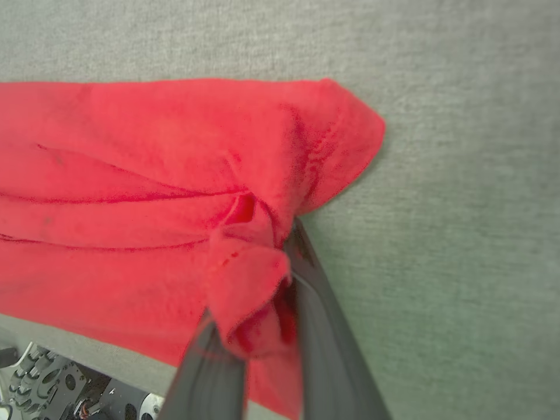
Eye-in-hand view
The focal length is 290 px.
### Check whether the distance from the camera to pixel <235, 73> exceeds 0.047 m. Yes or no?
yes

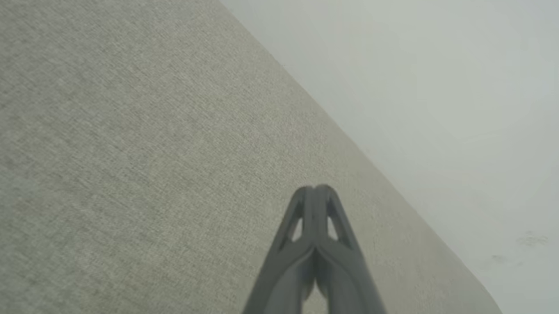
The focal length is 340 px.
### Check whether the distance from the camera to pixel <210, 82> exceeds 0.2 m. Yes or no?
yes

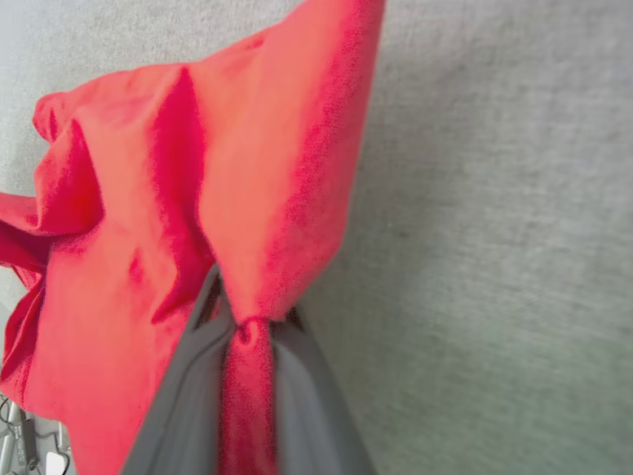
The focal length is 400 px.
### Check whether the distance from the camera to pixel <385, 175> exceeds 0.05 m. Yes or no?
yes

